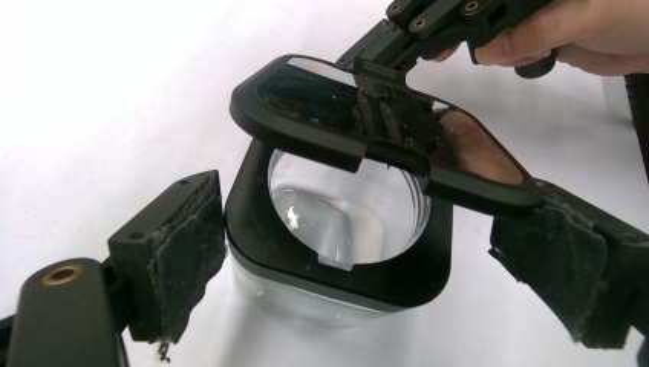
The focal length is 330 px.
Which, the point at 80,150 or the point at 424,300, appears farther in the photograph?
the point at 80,150

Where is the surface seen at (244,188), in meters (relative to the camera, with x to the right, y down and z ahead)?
(-0.024, 0.002, 0.100)

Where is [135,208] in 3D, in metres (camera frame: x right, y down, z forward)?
(-0.101, 0.013, 0.176)

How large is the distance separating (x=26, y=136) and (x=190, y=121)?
86 millimetres

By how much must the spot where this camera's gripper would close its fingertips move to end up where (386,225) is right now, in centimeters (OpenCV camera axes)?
(2.7, 2.3, 8.9)

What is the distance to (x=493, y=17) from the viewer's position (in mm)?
157

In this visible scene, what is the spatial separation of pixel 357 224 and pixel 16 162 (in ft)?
0.618

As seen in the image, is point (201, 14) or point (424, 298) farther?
point (201, 14)

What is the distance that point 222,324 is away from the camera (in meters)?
0.158

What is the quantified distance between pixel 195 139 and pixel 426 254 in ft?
0.511

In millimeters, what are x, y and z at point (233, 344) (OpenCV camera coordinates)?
(-43, 76, 155)

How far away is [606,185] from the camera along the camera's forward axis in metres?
0.251

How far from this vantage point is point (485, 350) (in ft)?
0.577

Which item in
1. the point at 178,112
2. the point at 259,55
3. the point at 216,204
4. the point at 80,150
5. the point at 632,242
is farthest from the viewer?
the point at 259,55

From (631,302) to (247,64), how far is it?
23.7cm

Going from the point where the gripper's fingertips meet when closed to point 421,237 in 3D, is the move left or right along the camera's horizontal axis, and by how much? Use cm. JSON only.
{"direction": "right", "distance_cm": 2.2}

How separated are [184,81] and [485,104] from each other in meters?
0.230

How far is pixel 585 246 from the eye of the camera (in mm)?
68

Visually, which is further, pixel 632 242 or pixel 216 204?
pixel 216 204

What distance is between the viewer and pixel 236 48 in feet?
0.808

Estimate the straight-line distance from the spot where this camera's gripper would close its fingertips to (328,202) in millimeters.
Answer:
89

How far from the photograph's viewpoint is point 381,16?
298 millimetres

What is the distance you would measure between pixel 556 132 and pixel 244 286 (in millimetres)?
269

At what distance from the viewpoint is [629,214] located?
0.242 m

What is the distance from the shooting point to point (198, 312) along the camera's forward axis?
15.8 centimetres

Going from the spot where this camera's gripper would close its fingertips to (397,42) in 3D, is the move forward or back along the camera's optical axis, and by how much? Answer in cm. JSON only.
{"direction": "forward", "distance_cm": 5.2}

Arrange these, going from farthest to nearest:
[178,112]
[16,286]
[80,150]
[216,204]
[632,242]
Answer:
[178,112] > [80,150] > [16,286] > [216,204] > [632,242]
